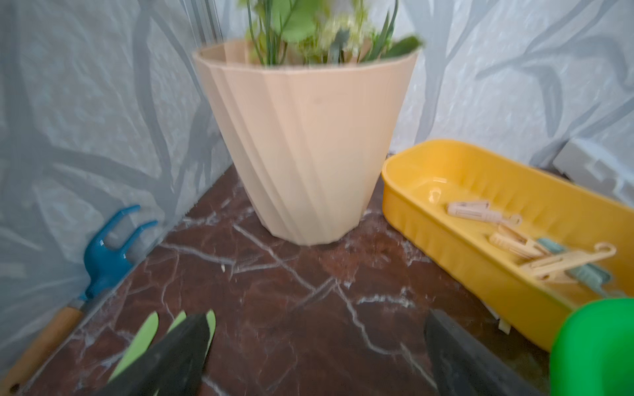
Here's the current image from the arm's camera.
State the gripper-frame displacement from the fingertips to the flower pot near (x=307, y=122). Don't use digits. six millimetres to the left / sixty-two millimetres up / ninety-five millimetres forward
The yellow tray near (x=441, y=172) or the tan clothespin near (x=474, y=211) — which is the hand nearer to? the tan clothespin
